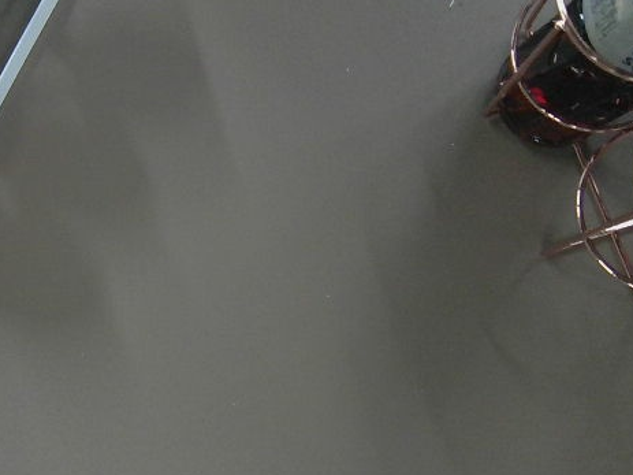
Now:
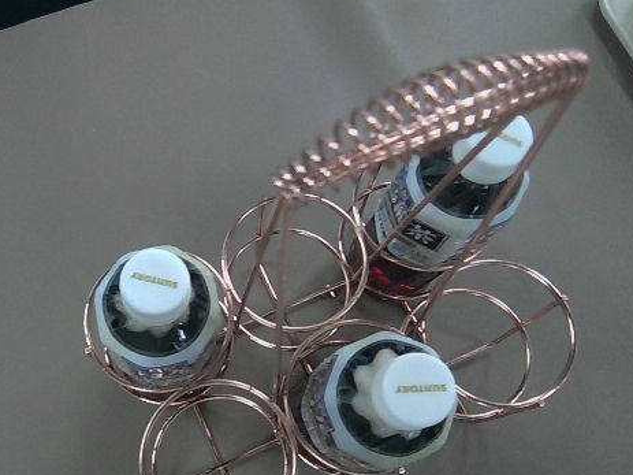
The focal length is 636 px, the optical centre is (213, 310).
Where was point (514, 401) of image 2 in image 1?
out of view
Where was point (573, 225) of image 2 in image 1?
out of view
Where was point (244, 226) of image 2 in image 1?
out of view
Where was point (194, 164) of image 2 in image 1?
out of view
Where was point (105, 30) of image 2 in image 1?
out of view
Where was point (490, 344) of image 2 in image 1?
out of view
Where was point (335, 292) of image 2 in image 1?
out of view
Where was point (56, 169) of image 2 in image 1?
out of view
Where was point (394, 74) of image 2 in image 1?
out of view
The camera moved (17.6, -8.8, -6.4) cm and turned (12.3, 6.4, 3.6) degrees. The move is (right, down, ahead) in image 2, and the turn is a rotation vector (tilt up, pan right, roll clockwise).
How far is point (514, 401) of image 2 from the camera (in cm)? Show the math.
Same point in image 1: out of view, so can't triangulate
Depth by eye ~ 45.8 cm
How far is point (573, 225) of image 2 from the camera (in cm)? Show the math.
Same point in image 1: out of view, so can't triangulate
Depth by eye ~ 49.5 cm
